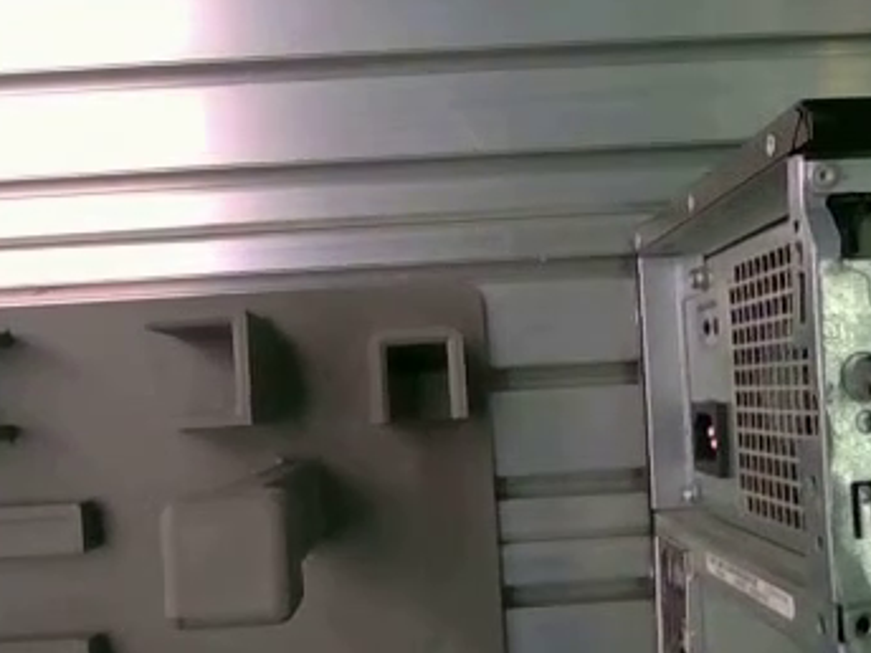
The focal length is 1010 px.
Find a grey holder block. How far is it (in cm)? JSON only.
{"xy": [236, 545], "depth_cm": 22.1}
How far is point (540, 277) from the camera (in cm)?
37.1
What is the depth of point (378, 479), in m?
0.36
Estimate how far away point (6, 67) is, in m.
0.37
